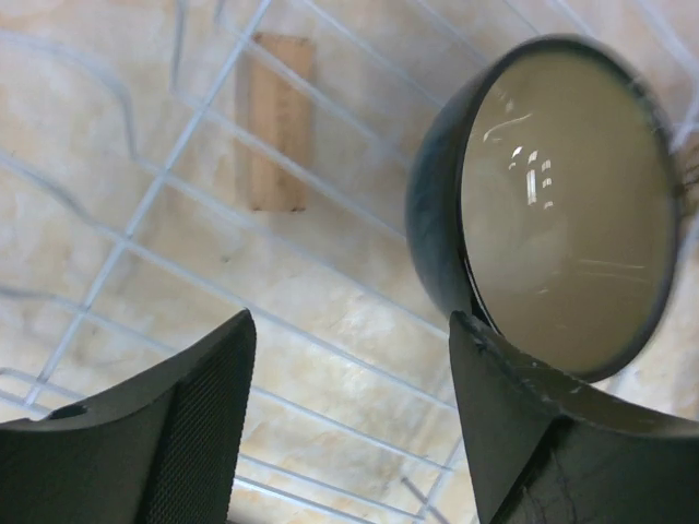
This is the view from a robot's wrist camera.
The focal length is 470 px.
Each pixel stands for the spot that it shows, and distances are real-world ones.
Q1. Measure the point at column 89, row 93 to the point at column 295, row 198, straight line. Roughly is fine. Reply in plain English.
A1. From the point at column 89, row 93 to the point at column 295, row 198 it is 9 cm.

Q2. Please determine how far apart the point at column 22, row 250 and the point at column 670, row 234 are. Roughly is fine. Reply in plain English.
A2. The direct distance between the point at column 22, row 250 and the point at column 670, row 234 works out to 26 cm.

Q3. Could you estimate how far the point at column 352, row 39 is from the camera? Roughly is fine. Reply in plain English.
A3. By my estimate, the point at column 352, row 39 is 22 cm from the camera.

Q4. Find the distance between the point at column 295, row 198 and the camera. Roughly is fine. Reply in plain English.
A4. The point at column 295, row 198 lies at roughly 21 cm from the camera.

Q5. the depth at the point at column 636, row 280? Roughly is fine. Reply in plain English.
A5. The point at column 636, row 280 lies at roughly 19 cm from the camera.

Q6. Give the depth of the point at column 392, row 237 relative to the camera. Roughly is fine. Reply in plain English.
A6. The point at column 392, row 237 lies at roughly 25 cm from the camera.

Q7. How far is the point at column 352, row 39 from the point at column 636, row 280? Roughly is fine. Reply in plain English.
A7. The point at column 352, row 39 and the point at column 636, row 280 sit about 17 cm from each other.

